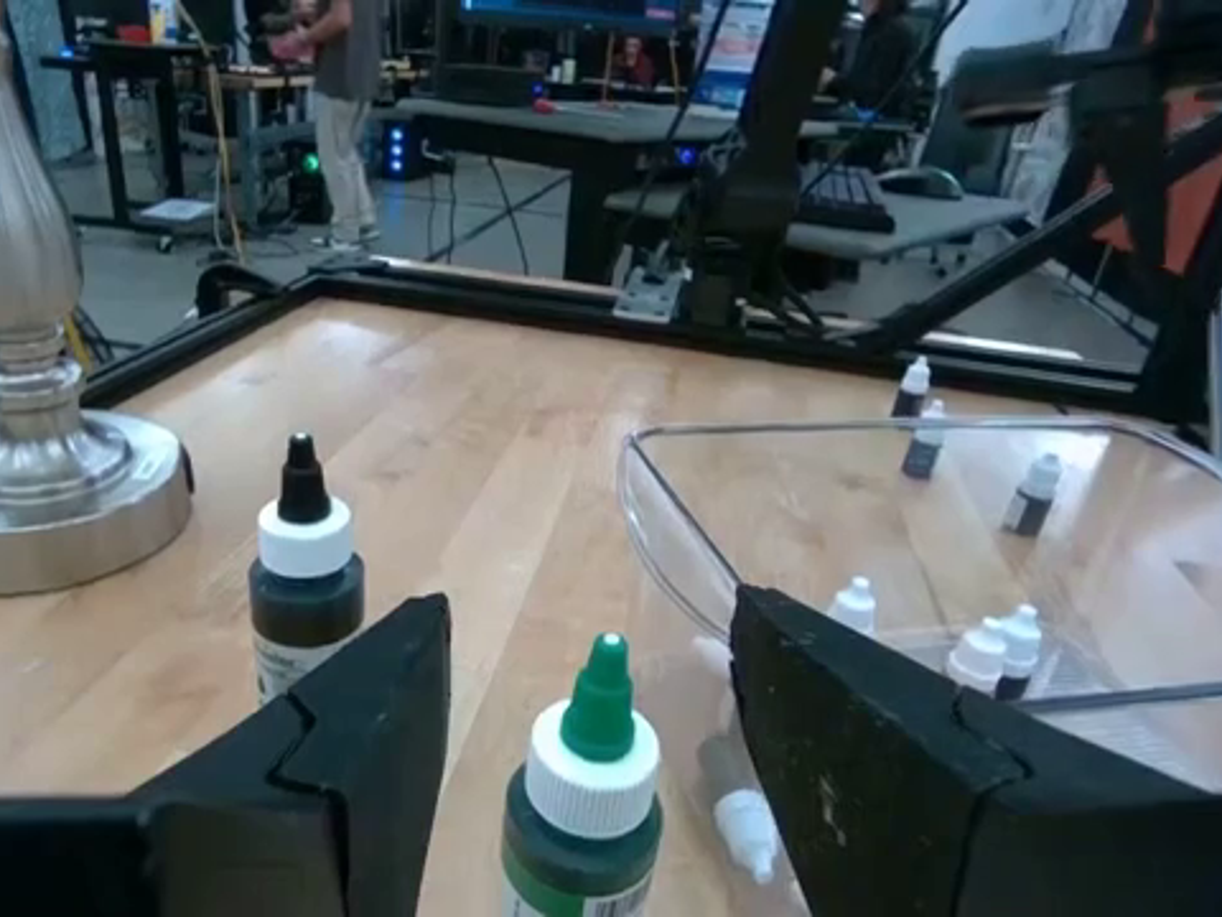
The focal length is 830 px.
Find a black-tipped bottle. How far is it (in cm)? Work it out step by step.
Pixel: (306, 574)
Edge pixels: (250, 568), (362, 568)
Span in the image = 362 - 250 = 112 px
Physical span ≈ 3.3 cm
Depth = focal length · physical span / span in the image = 830 · 3.3 / 112 = 24.5 cm
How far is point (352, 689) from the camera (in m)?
0.076
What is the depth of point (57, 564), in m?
0.345
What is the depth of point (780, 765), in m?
0.089
